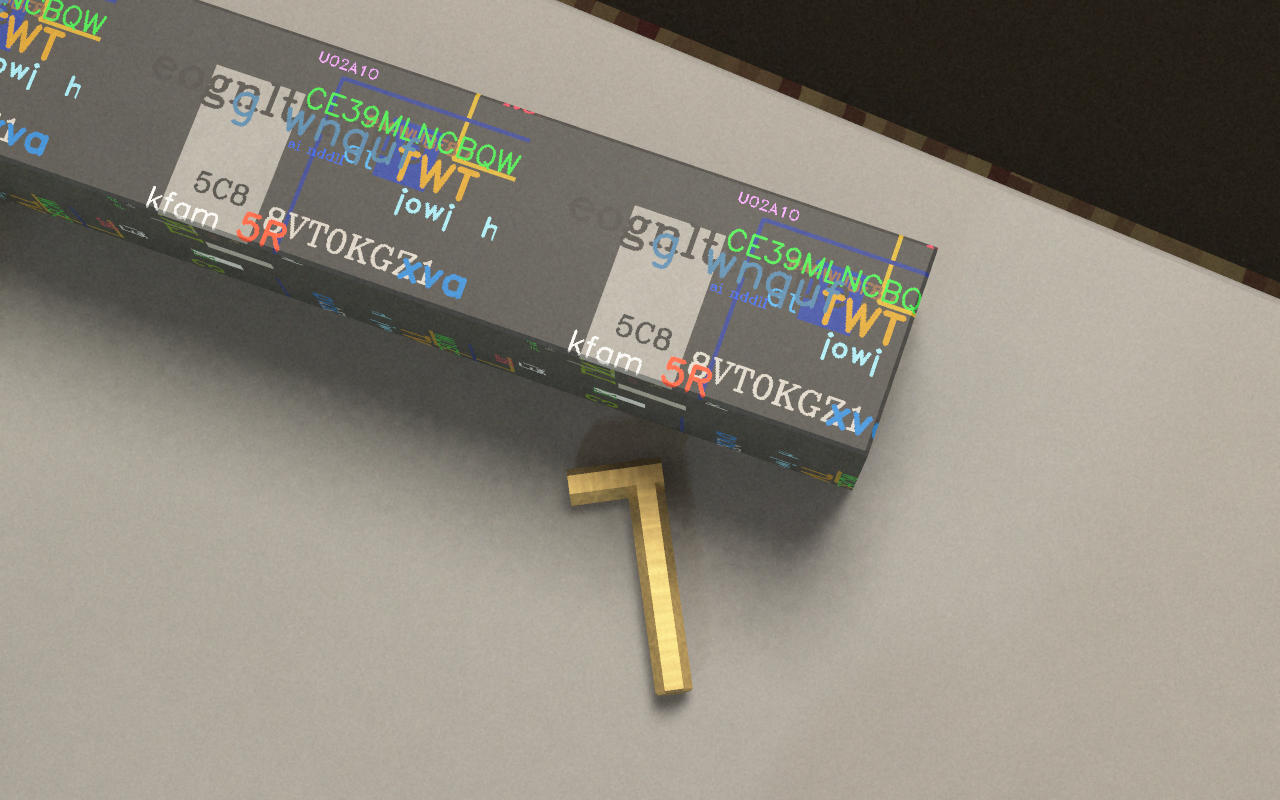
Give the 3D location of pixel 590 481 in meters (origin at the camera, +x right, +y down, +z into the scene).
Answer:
(-0.010, 0.016, 0.489)

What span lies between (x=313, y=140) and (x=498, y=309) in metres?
0.049

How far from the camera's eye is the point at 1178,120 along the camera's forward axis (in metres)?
1.184

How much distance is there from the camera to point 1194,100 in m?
1.153

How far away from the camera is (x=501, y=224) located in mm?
465

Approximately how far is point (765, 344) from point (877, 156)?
2.71 inches

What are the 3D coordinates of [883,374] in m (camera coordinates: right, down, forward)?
(0.046, -0.005, 0.459)

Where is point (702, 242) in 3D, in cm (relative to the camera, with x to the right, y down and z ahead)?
(1.2, -3.0, 46.4)

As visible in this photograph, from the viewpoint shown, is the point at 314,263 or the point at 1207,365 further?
the point at 1207,365

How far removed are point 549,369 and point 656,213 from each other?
4.0cm

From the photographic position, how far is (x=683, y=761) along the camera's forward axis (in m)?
0.484

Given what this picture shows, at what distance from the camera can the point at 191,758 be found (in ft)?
1.592

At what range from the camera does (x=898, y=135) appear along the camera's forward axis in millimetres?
1358

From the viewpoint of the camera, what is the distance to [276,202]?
467 mm

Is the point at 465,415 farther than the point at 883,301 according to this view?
Yes

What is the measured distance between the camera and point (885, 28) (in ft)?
4.041

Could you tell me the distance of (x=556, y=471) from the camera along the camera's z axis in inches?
19.53

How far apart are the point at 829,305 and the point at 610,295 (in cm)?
4.2

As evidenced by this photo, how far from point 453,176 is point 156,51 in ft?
0.209

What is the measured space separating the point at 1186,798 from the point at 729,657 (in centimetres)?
9.5
